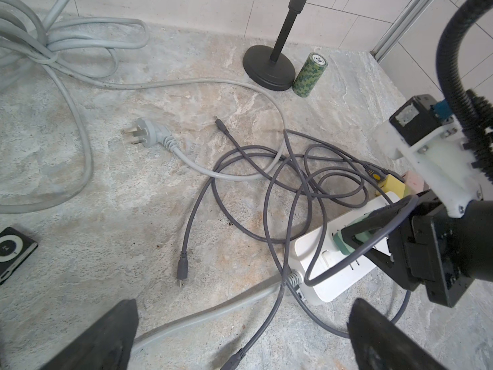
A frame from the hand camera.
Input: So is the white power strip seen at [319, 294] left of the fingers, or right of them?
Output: Right, that's it.
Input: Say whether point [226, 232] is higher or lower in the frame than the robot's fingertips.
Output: Point [226, 232] is higher in the frame.
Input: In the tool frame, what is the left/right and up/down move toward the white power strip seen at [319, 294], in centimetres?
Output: Shift 8.4 centimetres right and 12.6 centimetres down.
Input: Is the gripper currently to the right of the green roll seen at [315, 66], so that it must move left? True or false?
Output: False.
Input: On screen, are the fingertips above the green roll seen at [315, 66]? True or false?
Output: False.
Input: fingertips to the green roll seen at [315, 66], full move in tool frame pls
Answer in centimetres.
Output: It's 13.2 centimetres right, 7.8 centimetres up and 38.6 centimetres forward in the gripper's frame.
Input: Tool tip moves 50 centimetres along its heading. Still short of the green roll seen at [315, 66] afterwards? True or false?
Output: False.
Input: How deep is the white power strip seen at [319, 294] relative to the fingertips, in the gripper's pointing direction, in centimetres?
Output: 10.2 centimetres forward.
